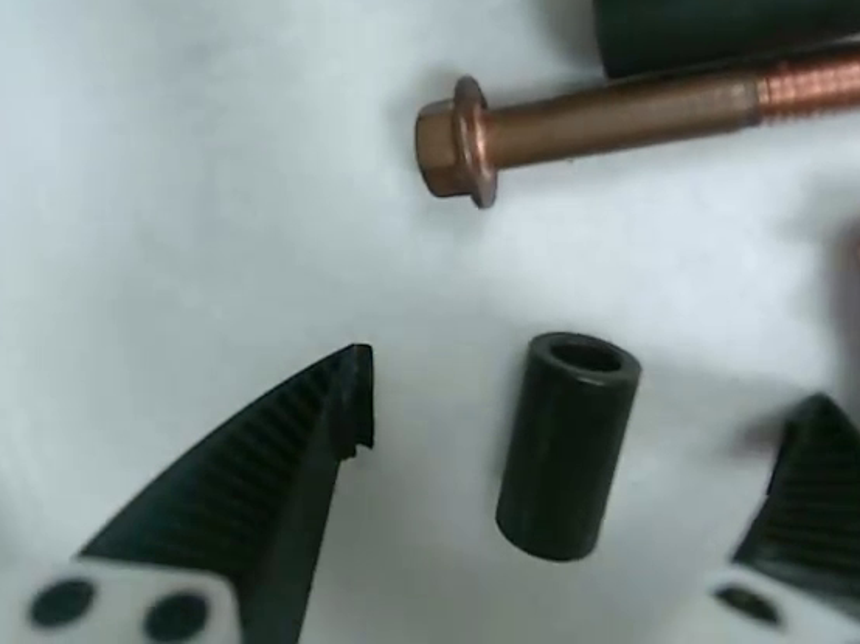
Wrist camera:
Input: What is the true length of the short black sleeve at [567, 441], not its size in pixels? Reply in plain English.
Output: I'd guess 3.8 cm.
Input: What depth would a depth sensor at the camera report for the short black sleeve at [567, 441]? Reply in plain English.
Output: 11.1 cm, roughly.
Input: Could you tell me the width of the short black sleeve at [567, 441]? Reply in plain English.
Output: Best guess: 1.8 cm.
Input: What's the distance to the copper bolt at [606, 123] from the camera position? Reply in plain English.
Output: Somewhere near 9.8 cm.
